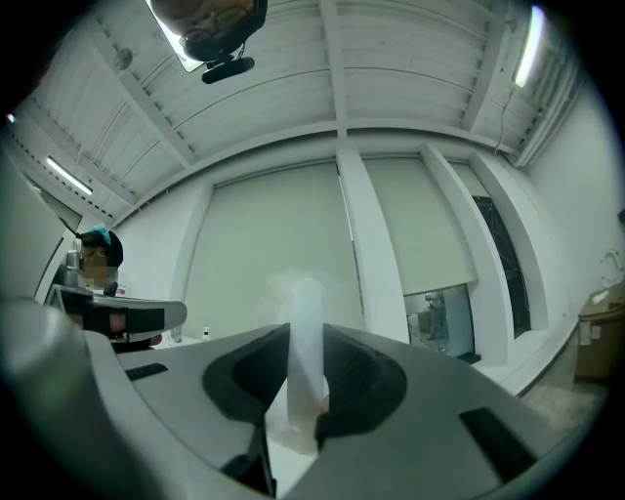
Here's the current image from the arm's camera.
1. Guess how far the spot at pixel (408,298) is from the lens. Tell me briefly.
0.93 meters, roughly.
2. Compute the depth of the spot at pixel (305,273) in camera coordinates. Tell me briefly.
Roughly 1.05 meters.
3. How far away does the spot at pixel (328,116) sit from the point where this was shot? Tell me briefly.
It's about 1.30 meters away.
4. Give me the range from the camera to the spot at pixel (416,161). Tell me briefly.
Estimated at 1.38 meters.
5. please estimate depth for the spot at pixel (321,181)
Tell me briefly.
It's about 1.40 meters away.
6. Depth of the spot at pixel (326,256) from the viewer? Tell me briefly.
Looks like 1.08 meters.
